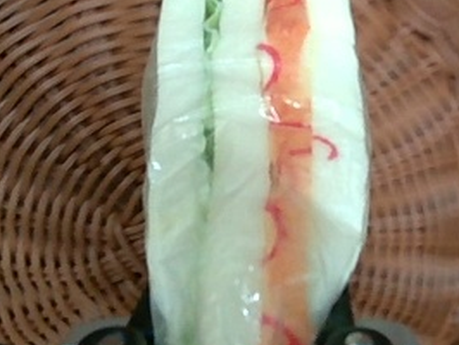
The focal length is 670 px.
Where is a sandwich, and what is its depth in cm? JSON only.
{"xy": [257, 190], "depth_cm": 13.8}
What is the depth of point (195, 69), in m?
0.151
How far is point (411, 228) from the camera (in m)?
0.239
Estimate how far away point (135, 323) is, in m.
0.128
